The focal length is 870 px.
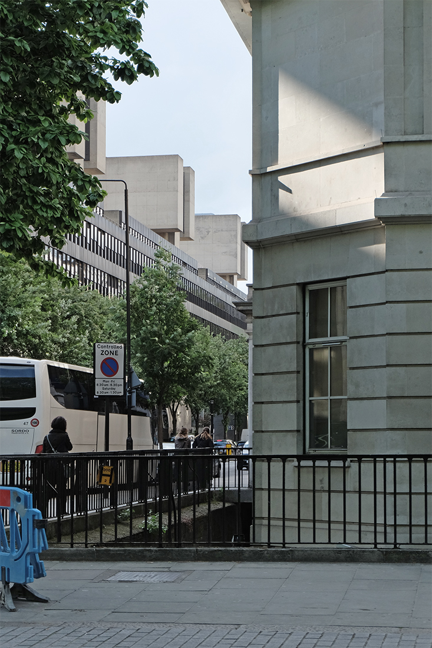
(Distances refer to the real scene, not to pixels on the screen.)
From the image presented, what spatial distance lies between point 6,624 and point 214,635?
168cm

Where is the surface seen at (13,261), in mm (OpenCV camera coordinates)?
(-3775, -1161, 16328)

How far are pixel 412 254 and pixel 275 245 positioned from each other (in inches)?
88.9

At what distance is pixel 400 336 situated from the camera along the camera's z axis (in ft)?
36.9

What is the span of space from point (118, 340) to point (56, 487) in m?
34.2

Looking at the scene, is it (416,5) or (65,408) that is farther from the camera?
(65,408)

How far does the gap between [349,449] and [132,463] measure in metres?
3.06

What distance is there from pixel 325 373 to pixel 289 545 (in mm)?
2407

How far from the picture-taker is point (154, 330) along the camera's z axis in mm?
42469

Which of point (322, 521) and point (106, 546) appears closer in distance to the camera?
point (106, 546)

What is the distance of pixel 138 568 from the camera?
9.36 meters

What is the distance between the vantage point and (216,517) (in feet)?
59.2

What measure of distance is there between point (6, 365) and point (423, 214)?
15990 mm

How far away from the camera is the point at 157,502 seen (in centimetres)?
1432

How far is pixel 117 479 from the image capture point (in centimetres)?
1148

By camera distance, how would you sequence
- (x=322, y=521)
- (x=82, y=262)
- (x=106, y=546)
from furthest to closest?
(x=82, y=262) → (x=322, y=521) → (x=106, y=546)

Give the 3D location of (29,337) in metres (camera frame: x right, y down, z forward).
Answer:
(-8.71, 0.65, 40.78)

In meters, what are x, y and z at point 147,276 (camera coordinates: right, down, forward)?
(-3.42, -2.37, 43.75)

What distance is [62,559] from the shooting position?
9883 millimetres

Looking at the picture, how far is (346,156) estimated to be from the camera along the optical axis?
12.0m

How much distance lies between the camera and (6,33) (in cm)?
1346

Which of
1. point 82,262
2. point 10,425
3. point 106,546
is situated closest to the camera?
point 106,546

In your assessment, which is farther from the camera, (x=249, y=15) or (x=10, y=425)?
(x=10, y=425)
